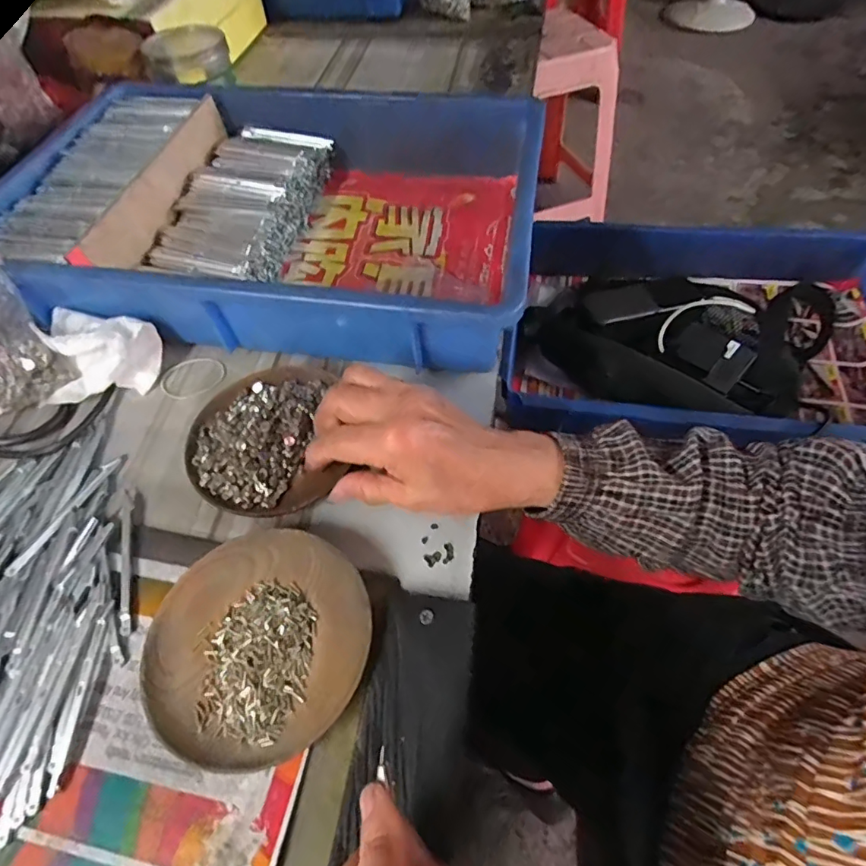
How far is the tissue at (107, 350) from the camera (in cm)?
37.2
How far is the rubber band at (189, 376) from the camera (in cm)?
39.3
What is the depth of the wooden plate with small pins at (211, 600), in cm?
26.9
